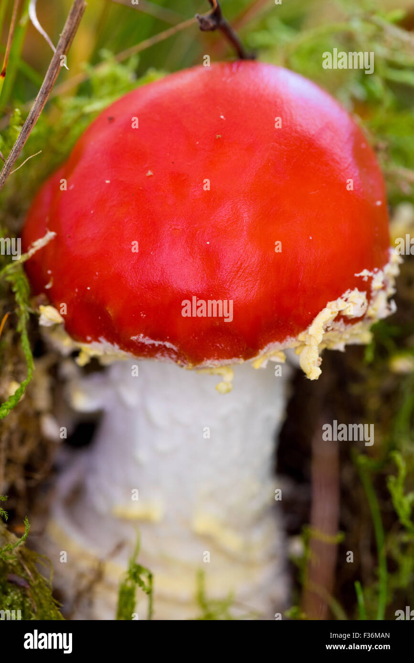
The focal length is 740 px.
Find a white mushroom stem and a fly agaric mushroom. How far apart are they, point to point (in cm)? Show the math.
White mushroom stem: pixel (179, 486), depth ≈ 15.7 cm
Fly agaric mushroom: pixel (202, 295), depth ≈ 12.0 cm
Gap in the image plane ≈ 3.9 cm
Depth gap = 15.7 - 12.0 = 3.7 cm
Distance = √(gap in the image plane² + depth gap²) = √(3.9² + 3.7²) = 5.4 cm
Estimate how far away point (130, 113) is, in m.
0.13
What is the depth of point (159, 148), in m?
0.12
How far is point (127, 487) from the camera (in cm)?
16.0
